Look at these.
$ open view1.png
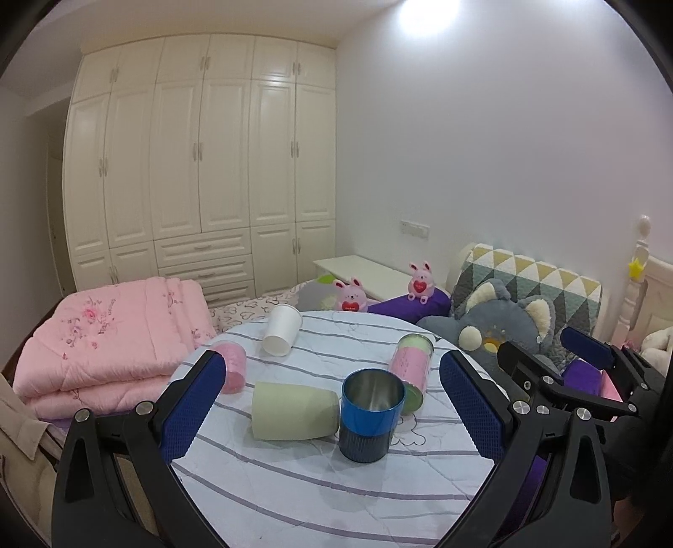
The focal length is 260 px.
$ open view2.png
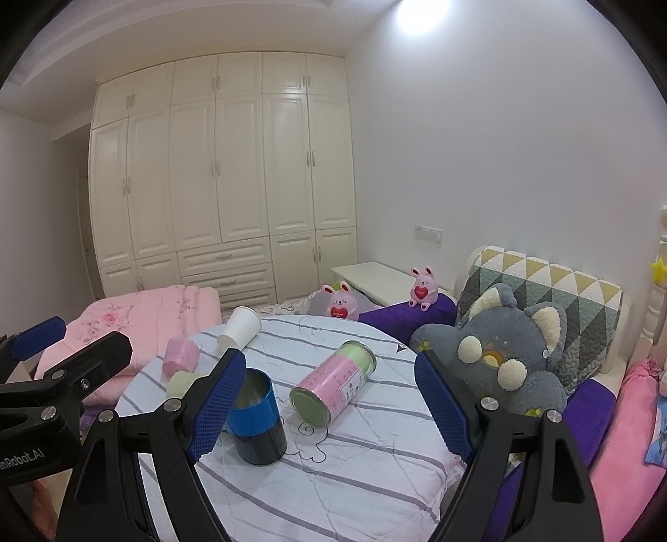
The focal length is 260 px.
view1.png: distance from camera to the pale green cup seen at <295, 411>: 27 cm
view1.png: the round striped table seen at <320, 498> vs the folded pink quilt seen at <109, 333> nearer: the round striped table
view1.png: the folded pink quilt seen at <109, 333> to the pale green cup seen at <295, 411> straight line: 91 cm
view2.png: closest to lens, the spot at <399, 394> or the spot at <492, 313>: the spot at <399, 394>
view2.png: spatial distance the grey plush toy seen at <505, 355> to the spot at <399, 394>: 49 cm
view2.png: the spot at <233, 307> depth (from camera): 206 cm
